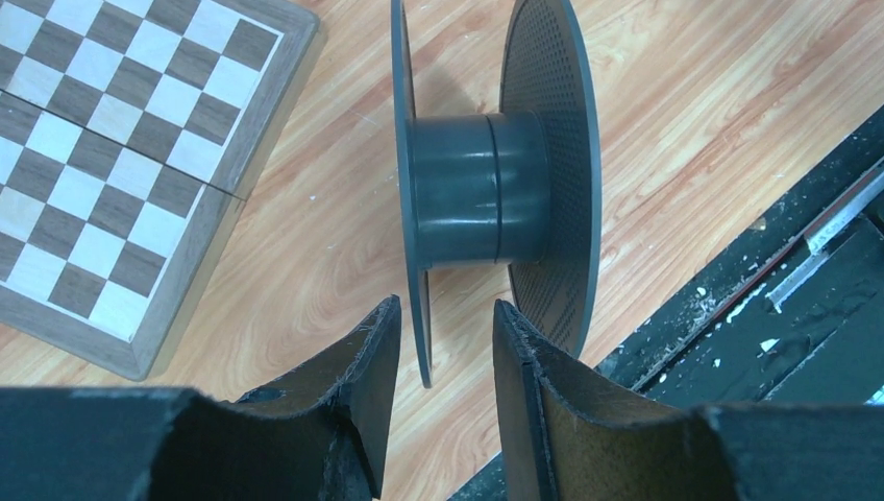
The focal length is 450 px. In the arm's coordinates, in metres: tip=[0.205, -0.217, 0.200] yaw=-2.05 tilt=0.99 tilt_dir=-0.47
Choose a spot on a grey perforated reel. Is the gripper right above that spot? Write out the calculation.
Grey perforated reel: pixel (498, 169)
Spot straight below the gripper: (446, 303)
Offset right in the image ≈ 0.022 m
Offset up in the image ≈ 0.061 m
Image right, in the arm's axes = (cos(yaw), sin(yaw)) = (cos(-2.05), sin(-2.05)) = (-0.461, -0.887)
Image up, in the arm's axes = (-sin(yaw), cos(yaw)) = (0.887, -0.461)
Move = offset right * image right + offset up * image up = 0.022 * (-0.461, -0.887) + 0.061 * (0.887, -0.461) = (0.044, -0.048) m
Goal = tip + move = (0.205, -0.217) + (0.044, -0.048) = (0.249, -0.265) m
Length of the move = sqrt(0.044^2 + (-0.048)^2) = 0.065 m
Lined up (within 0.02 m)? 0.065 >= 0.02, so no
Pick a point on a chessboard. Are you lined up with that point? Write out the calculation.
Chessboard: pixel (151, 86)
Spot straight below the gripper: (446, 303)
Offset right in the image ≈ -0.211 m
Offset up in the image ≈ 0.148 m
Image right, in the arm's axes = (cos(yaw), sin(yaw)) = (cos(-2.05), sin(-2.05)) = (-0.461, -0.887)
Image up, in the arm's axes = (-sin(yaw), cos(yaw)) = (0.887, -0.461)
Move = offset right * image right + offset up * image up = -0.211 * (-0.461, -0.887) + 0.148 * (0.887, -0.461) = (0.229, 0.119) m
Goal = tip + move = (0.205, -0.217) + (0.229, 0.119) = (0.434, -0.098) m
Length of the move = sqrt(0.229^2 + 0.119^2) = 0.258 m
Lined up (within 0.02 m)? 0.258 >= 0.02, so no
